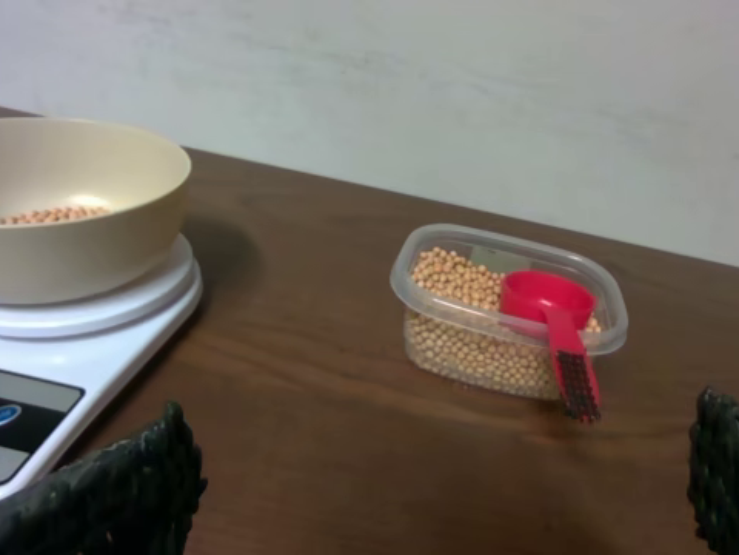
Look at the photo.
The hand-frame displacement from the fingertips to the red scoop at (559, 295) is 0.089 metres right, 0.092 metres down and 0.251 metres forward.
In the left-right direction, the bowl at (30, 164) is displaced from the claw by 0.287 metres left.
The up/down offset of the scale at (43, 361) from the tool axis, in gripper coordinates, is 0.087 metres down.
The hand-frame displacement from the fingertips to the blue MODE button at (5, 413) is 0.214 metres left, 0.094 metres down and 0.122 metres forward.
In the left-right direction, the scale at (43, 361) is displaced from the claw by 0.217 metres left.
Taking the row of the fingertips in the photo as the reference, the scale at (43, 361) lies above it.
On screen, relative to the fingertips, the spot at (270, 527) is lower.
